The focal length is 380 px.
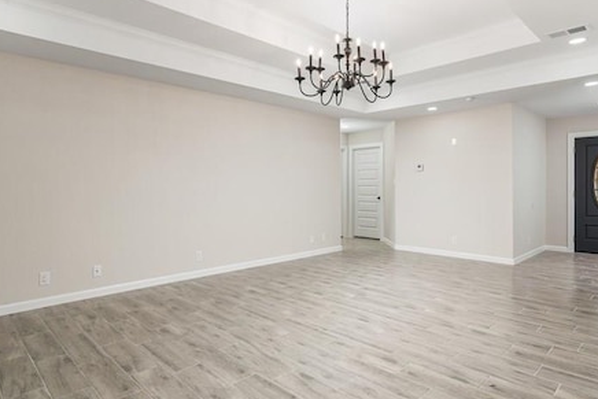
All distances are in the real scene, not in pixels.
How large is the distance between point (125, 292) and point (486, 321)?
152 inches

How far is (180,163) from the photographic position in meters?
5.04

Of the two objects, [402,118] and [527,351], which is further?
[402,118]

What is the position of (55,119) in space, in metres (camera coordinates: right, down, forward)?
(-2.57, -0.85, 4.04)

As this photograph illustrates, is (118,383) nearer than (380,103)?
Yes

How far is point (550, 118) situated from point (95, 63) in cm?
781

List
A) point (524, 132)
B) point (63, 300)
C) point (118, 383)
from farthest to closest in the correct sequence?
1. point (524, 132)
2. point (63, 300)
3. point (118, 383)

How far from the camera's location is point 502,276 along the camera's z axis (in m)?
5.27

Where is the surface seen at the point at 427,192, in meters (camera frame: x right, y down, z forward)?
(2.38, -0.14, 7.06)

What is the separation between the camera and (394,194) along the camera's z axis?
25.3ft

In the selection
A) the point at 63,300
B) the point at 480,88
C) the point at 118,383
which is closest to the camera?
the point at 118,383

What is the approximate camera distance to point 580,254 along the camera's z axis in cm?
697

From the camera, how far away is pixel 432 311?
3.78 meters

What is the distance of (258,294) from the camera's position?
14.7 ft

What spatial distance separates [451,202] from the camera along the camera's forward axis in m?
6.72

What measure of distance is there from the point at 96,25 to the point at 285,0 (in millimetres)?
1844

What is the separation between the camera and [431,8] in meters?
3.80

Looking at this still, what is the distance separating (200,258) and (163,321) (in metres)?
1.75

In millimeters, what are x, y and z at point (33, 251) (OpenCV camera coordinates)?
(-2695, 523, 3933)

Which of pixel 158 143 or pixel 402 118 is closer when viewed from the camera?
pixel 158 143

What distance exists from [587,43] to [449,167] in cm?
291

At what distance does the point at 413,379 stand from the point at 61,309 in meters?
3.47

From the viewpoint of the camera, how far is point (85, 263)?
429 cm
